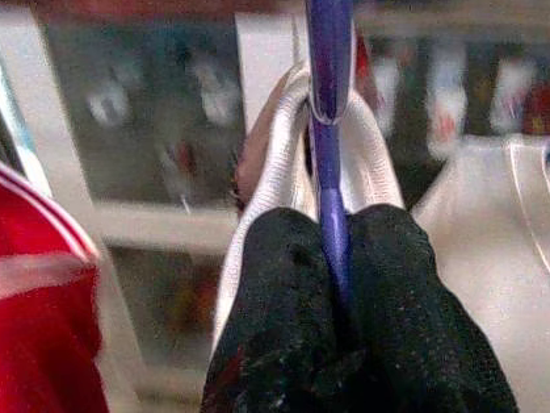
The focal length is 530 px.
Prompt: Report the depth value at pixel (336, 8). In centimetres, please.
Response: 7.1 centimetres.

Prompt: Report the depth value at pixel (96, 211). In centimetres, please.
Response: 80.8 centimetres.

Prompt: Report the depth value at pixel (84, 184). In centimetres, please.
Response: 78.0 centimetres.

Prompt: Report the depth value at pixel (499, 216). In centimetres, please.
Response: 24.5 centimetres.

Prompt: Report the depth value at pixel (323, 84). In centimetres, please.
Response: 8.0 centimetres.

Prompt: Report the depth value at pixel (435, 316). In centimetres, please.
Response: 6.3 centimetres.

